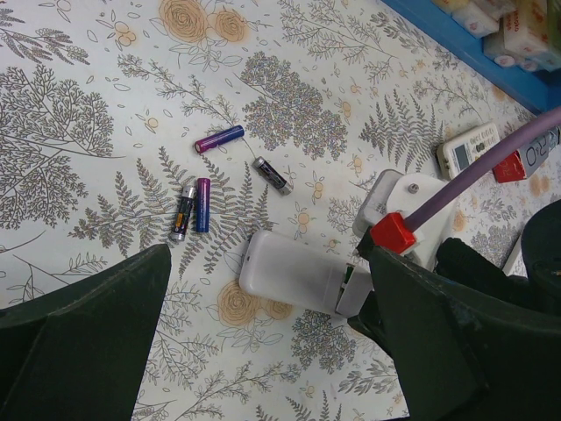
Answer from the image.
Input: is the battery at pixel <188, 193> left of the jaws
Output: yes
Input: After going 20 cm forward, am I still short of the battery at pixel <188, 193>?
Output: no
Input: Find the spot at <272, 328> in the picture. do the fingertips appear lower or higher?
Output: higher
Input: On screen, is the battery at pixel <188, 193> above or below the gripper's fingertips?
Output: above
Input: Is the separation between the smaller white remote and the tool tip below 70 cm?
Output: yes
